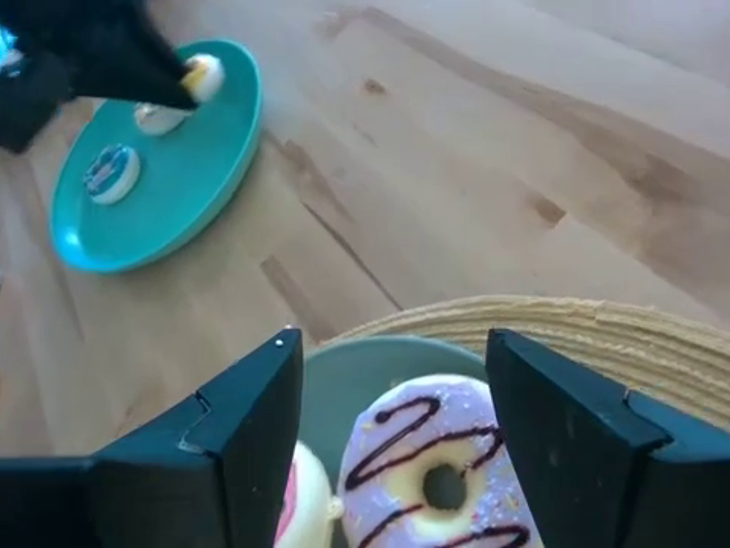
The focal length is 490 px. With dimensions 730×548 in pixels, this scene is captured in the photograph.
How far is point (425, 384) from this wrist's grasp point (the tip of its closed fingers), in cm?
8.7

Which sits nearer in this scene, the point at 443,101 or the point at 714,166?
the point at 714,166

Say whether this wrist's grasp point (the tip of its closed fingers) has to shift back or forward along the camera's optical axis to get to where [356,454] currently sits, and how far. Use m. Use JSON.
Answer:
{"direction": "forward", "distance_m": 0.081}

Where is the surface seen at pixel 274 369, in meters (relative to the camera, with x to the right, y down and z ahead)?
(-0.016, 0.016, 0.085)

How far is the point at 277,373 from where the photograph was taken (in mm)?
83

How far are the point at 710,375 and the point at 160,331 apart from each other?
285 mm

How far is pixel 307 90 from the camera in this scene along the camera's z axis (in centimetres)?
34.6

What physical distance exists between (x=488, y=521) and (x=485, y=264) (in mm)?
115

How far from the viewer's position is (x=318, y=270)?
277mm

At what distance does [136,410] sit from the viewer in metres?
0.291

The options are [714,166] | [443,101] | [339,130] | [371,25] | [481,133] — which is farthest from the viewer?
[371,25]

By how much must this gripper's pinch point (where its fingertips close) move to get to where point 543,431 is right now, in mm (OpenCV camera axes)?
(22, 9, -25)

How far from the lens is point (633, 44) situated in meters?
0.252

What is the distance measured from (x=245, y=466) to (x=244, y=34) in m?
0.423

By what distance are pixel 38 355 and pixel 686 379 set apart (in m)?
0.393

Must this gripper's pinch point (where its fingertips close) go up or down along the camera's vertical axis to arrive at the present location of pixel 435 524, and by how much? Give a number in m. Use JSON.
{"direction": "down", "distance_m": 0.068}

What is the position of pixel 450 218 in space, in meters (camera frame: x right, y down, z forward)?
(0.044, -0.029, 0.255)

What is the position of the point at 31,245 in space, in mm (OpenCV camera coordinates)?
(-288, -24, 419)

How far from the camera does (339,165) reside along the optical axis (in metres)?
0.303

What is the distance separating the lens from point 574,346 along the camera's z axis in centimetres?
20.2

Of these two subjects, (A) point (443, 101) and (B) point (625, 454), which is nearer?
(B) point (625, 454)

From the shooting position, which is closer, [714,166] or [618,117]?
[714,166]

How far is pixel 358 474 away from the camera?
0.612ft

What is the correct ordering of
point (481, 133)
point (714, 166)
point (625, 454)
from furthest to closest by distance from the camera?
point (481, 133), point (714, 166), point (625, 454)

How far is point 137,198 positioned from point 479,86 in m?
0.258

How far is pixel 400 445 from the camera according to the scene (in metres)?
0.185

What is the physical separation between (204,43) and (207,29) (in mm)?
75
